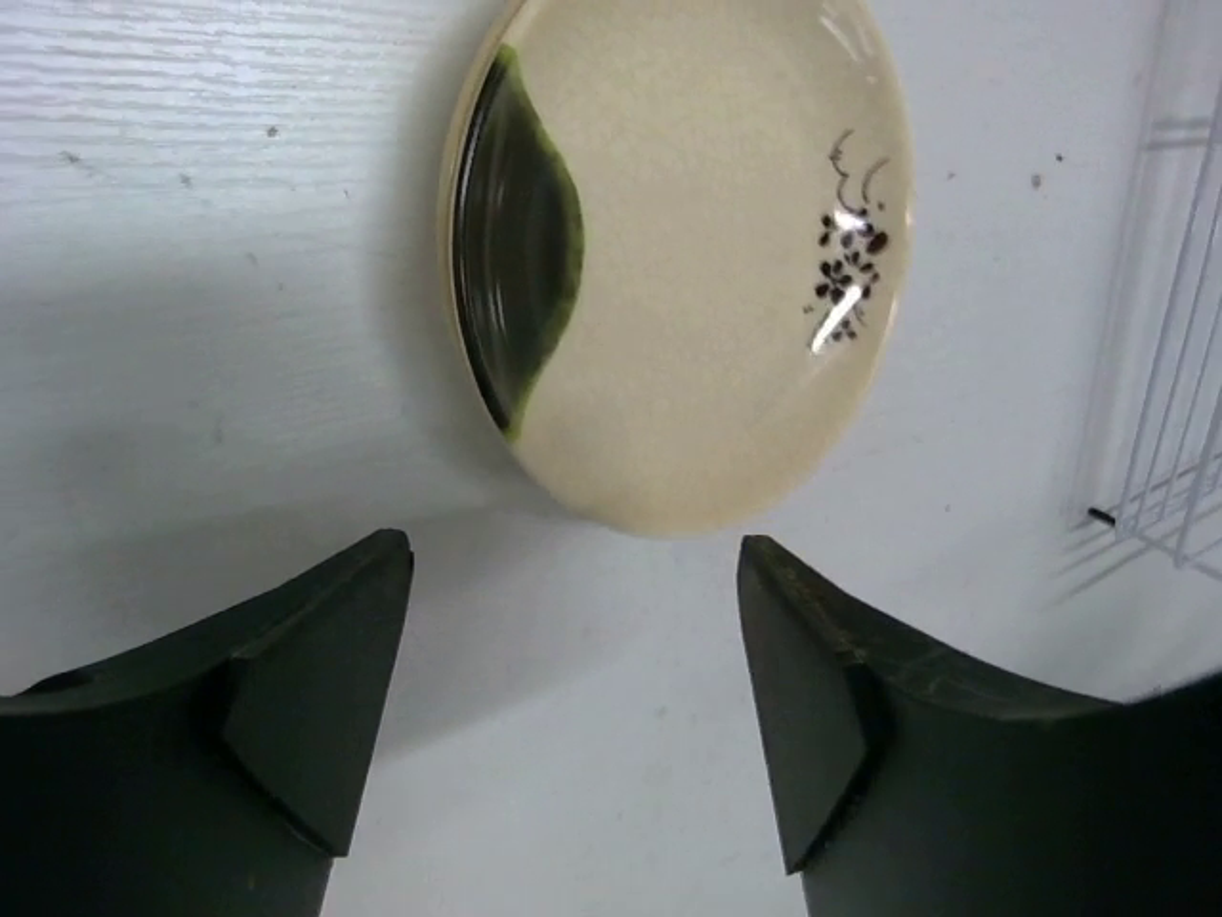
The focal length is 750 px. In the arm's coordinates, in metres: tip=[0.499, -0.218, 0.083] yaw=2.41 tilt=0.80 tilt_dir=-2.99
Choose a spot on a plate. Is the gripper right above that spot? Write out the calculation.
Plate: at (676, 186)
Where the gripper would land: (449, 470)
Error right in the image: about 0.069 m
Error up in the image: about 0.073 m
Image right, in the arm's axes = (cos(yaw), sin(yaw)) = (cos(2.41), sin(2.41)) = (-0.744, 0.668)
Image up, in the arm's axes = (-sin(yaw), cos(yaw)) = (-0.668, -0.744)
Move = error right * image right + error up * image up = 0.069 * (-0.744, 0.668) + 0.073 * (-0.668, -0.744) = (-0.100, -0.008) m
New position = tip + move = (0.499, -0.218) + (-0.100, -0.008) = (0.399, -0.226) m
Length of the move = sqrt((-0.100)^2 + (-0.008)^2) = 0.100 m
Lined up (within 0.02 m)? 0.100 >= 0.02, so no
